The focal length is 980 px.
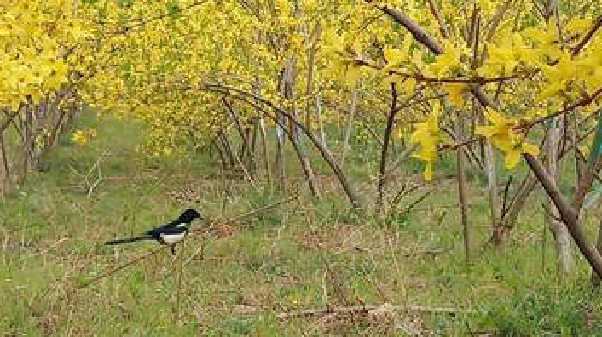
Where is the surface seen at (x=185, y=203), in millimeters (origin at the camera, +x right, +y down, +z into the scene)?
(-1421, 428, 11977)

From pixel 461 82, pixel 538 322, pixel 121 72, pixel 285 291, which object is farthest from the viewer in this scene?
pixel 121 72

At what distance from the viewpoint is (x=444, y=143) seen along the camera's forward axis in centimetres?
201

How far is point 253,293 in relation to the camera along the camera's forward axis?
19.4 feet

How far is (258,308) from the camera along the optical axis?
17.9 ft

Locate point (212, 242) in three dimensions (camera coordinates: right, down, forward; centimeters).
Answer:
(-72, 61, 798)

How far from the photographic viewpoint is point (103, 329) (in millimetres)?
4845

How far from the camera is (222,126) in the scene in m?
14.5

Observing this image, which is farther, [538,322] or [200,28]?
[200,28]

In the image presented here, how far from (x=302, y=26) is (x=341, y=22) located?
0.56 m

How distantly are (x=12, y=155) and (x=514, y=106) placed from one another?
11833 mm

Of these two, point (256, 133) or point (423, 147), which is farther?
point (256, 133)

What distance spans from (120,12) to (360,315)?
5.52m

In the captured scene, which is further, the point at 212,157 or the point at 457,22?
the point at 212,157

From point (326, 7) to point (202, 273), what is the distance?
398cm

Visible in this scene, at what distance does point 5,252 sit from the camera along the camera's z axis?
739 cm

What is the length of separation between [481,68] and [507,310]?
127 inches

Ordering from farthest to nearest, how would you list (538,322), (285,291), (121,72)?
(121,72) > (285,291) > (538,322)

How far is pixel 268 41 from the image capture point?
11.5 m

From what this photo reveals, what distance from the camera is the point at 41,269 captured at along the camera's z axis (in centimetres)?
626

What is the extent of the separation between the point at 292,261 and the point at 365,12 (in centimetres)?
243

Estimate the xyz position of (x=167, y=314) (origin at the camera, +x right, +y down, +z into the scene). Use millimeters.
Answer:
(-709, 777, 5199)

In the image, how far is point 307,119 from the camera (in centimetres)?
1076
